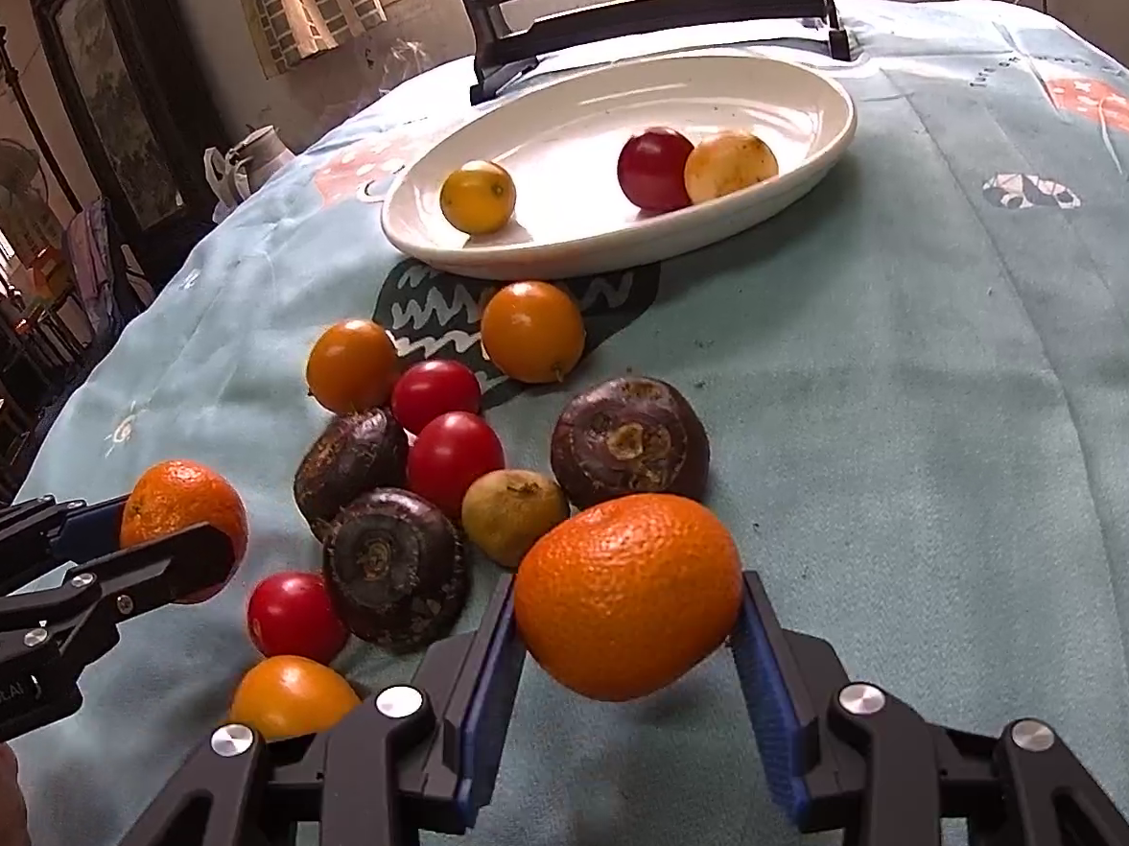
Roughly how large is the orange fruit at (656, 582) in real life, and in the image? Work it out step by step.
Real size ≈ 4.1 cm
Opposite edges: (527, 647), (733, 544)
Apparent size = √((733 - 527)² + (647 - 544)²) = 230 px
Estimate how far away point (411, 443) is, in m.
0.188
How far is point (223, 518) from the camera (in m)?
0.146
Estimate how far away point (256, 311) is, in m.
0.315
